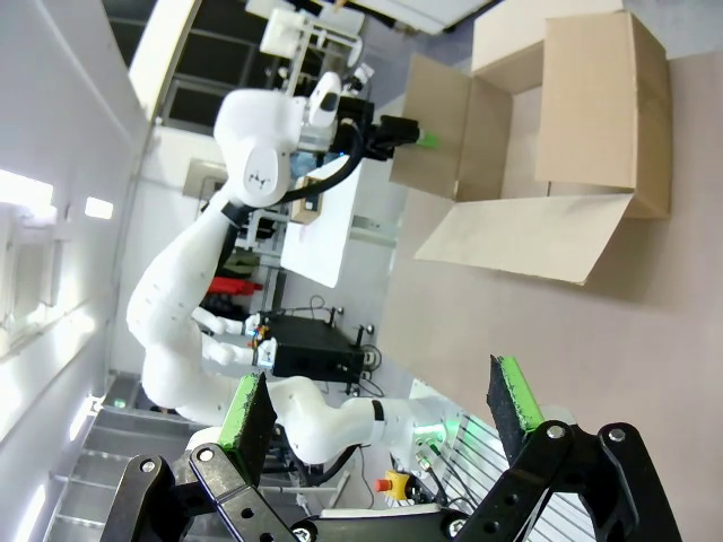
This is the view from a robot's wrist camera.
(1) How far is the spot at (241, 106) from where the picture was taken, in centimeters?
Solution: The depth is 55.8 cm.
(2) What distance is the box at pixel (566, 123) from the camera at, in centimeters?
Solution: About 41.2 cm from the camera.
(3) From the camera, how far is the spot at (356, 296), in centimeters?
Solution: I'd estimate 338.7 cm.
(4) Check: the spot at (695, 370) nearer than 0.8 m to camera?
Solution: yes
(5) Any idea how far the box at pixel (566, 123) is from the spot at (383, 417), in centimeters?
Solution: It's about 71.5 cm.
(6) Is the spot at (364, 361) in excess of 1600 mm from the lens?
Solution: yes
